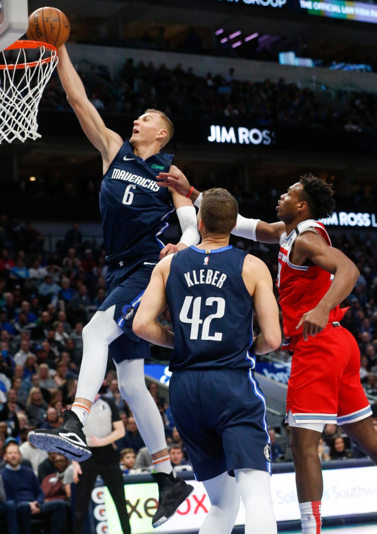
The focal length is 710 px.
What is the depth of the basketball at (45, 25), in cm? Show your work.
Edge pixels: (27, 30), (70, 30)
Real size ~ 30.9 cm
Size in the image = 70 - 27 = 43 px
Depth = focal length * real size / size in the image = 710 * 30.9 / 43 = 510.2 cm
